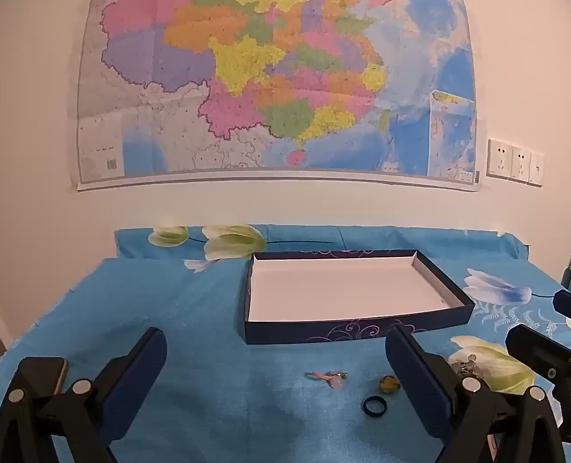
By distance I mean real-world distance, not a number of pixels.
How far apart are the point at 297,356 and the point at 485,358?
0.227 meters

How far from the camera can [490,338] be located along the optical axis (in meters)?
0.260

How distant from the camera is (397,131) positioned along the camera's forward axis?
485 millimetres

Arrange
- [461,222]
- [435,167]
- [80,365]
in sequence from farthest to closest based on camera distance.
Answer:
[461,222] > [435,167] > [80,365]

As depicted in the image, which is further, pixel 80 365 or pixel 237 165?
pixel 237 165

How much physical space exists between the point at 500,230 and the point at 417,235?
28.3 centimetres

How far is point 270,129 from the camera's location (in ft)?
1.586

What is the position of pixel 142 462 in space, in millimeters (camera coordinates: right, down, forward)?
(-108, 173, 128)

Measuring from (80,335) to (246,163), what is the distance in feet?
1.319

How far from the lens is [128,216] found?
1.727 feet

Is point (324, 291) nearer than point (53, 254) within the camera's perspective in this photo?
Yes

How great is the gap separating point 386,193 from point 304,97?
0.247 meters

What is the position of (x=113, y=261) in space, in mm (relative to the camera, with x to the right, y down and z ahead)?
(-332, 53, 452)

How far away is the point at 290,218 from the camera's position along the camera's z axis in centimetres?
53.7

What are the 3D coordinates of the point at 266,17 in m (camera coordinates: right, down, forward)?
(-0.031, -0.418, 0.407)

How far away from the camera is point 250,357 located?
0.259m

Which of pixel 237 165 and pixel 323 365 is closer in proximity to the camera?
pixel 323 365

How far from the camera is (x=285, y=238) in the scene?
52.5cm

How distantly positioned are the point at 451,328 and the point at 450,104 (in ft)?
1.502

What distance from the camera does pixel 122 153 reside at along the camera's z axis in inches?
19.07

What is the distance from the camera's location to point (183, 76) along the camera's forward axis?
0.444 metres

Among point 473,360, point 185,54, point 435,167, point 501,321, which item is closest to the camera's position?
point 473,360

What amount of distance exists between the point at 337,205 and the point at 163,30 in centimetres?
51.9
